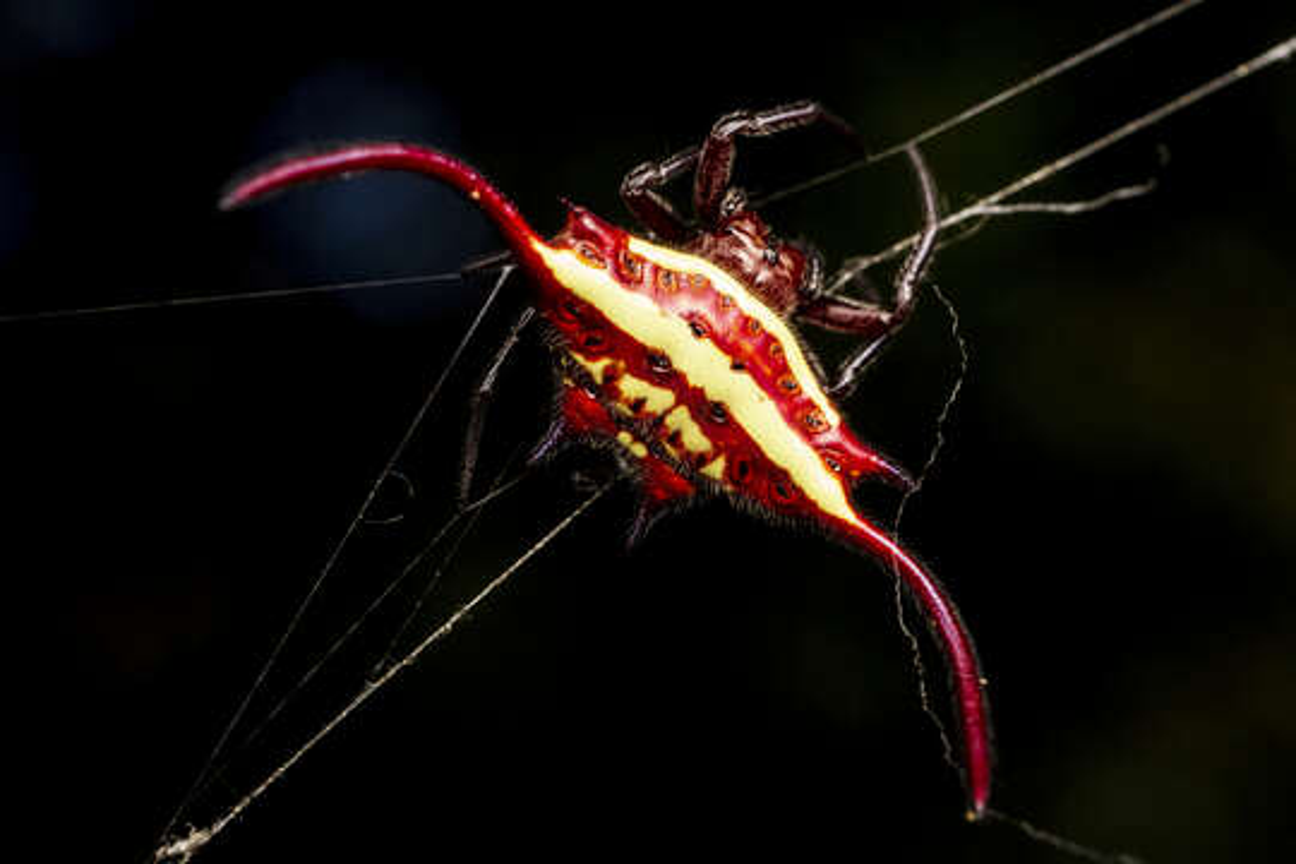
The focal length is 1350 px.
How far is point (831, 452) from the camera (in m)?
0.03
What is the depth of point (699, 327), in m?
0.03
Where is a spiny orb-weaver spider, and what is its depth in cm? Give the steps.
Pixel: (704, 354)
Endpoints: (344, 145), (985, 685)
Span in the image = √((985 − 344)² + (685 − 145)²) = 838 px
True span ≈ 1.8 cm
Depth = focal length × true span / span in the image = 1350 × 1.8 / 838 = 2.9 cm
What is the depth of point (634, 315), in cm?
2.8
